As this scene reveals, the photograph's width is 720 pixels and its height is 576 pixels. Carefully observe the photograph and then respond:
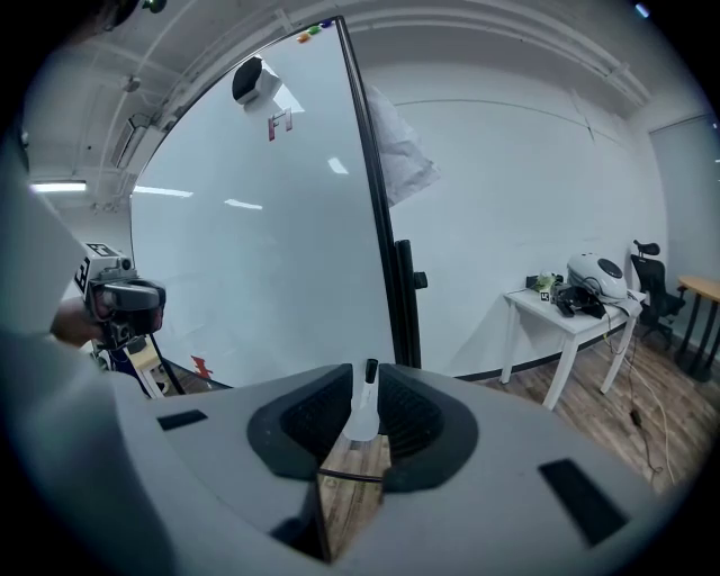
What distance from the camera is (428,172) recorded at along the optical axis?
22.6 centimetres

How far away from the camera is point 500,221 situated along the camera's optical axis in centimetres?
92.3

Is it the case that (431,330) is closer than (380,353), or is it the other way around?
(380,353)

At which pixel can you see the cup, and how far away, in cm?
(360, 420), 27.6 cm

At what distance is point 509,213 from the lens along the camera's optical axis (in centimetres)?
89.8

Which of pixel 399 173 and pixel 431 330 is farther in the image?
pixel 431 330

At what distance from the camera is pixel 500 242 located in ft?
3.130

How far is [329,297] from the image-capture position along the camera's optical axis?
0.874 ft

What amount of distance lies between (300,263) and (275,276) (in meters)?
0.059

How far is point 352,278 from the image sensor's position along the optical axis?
0.828 ft

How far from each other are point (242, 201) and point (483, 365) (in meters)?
1.733

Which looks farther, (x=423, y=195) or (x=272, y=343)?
(x=423, y=195)

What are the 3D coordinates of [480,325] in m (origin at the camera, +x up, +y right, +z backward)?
(-0.303, 0.875, -1.101)

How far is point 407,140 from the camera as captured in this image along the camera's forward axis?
21.0 cm

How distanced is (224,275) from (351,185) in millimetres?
312

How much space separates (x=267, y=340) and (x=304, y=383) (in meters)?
0.298

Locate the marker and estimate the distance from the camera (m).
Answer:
[370, 370], 0.264 m

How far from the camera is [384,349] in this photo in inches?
10.57

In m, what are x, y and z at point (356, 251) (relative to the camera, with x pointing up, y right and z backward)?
(0.049, -0.011, -0.243)
